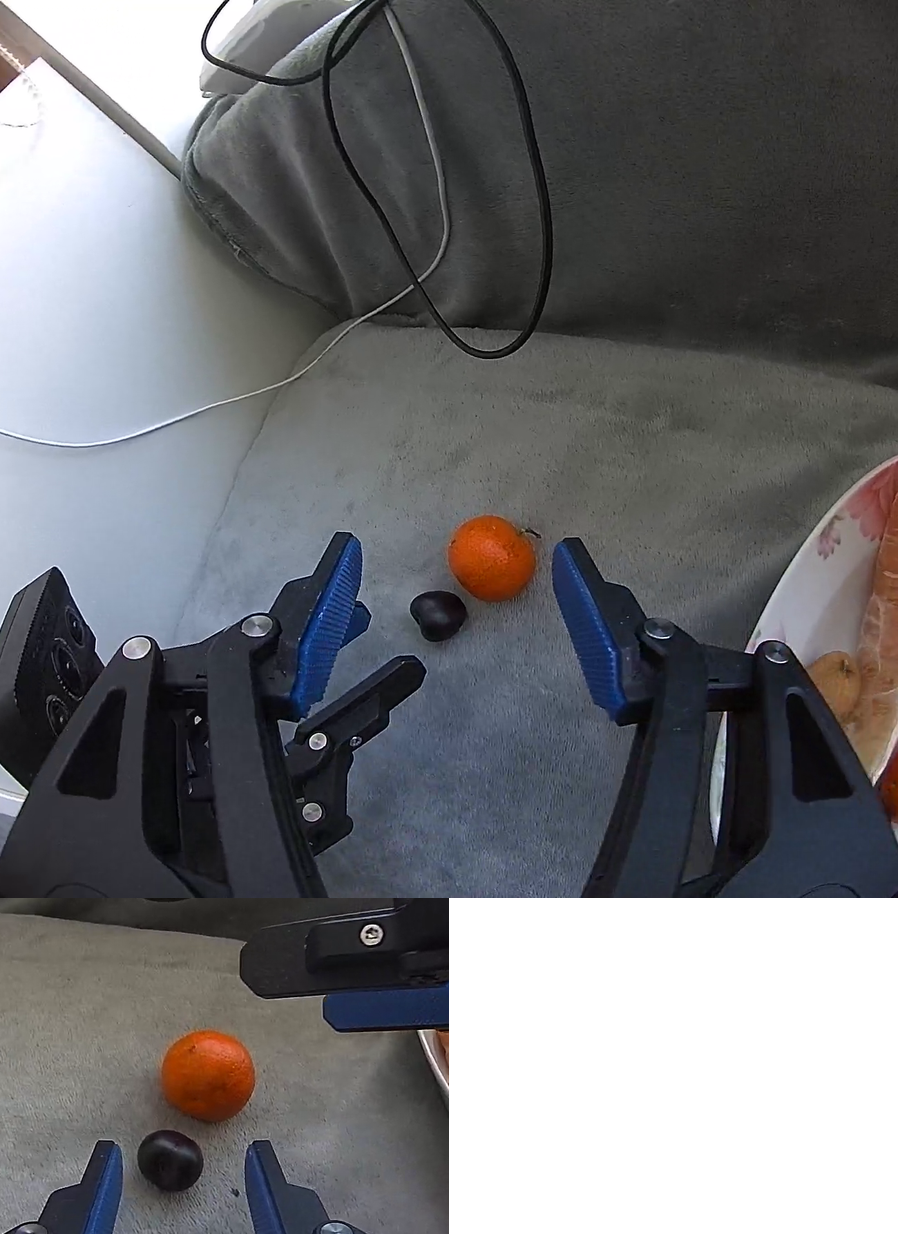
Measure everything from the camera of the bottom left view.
**Question:** Tell me the distance between the camera and the small orange mandarin located at x=208, y=1074.
a. 285 millimetres
b. 158 millimetres
**Answer:** b

**Question:** Can I get the width of the dark plum located at x=170, y=1169?
a. 7 millimetres
b. 13 millimetres
c. 24 millimetres
d. 3 millimetres
**Answer:** c

**Question:** In three-dimensional space, how far apart are the small orange mandarin located at x=208, y=1074 and the dark plum located at x=170, y=1169?
a. 38 millimetres
b. 24 millimetres
**Answer:** a

